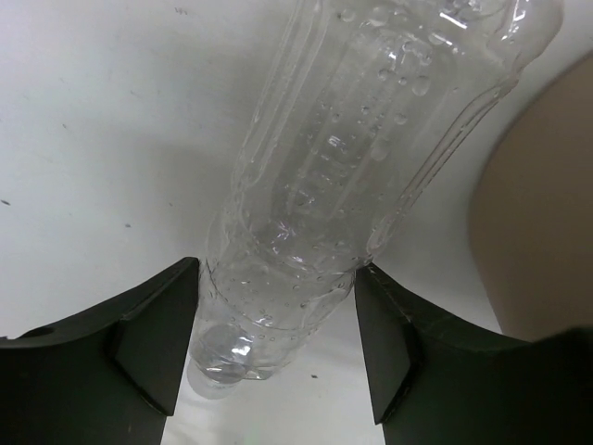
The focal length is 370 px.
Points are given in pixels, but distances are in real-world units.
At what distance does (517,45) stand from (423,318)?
10.6 cm

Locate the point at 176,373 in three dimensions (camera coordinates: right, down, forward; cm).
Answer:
(-3.8, 4.9, 12.0)

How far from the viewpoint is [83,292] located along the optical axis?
0.228 m

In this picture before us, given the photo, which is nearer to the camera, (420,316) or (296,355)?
(420,316)

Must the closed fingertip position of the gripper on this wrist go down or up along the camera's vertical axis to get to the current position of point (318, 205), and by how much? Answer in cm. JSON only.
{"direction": "up", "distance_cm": 2.5}

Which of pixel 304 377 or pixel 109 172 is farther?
pixel 304 377

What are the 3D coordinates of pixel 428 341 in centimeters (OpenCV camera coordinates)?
(2.7, 2.2, 6.9)

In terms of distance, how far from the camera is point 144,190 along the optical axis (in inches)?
7.11

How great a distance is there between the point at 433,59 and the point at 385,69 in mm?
16

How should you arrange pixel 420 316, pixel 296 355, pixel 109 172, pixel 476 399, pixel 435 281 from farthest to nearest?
pixel 296 355, pixel 435 281, pixel 109 172, pixel 420 316, pixel 476 399

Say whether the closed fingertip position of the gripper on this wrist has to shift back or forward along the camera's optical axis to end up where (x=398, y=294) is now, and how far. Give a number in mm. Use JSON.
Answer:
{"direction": "back", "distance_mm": 48}

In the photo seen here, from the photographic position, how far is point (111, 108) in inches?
6.21

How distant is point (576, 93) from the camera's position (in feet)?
0.442

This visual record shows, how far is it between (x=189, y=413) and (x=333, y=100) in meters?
0.282

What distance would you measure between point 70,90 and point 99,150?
0.091ft

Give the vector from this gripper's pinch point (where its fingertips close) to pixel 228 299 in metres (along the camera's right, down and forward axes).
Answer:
(-0.022, 0.016, 0.014)

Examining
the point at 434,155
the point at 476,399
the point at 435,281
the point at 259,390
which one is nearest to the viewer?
the point at 476,399

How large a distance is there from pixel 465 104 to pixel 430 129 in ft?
0.049

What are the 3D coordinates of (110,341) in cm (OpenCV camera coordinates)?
(-3.8, 2.5, 7.7)

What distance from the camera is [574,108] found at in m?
0.137

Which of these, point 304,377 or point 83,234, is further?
point 304,377

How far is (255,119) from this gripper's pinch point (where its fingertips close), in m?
0.063

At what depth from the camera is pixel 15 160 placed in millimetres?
177

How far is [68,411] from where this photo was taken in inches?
2.58

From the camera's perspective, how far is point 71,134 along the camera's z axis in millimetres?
167

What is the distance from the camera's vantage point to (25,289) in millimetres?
231

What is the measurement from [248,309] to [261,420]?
0.599 feet
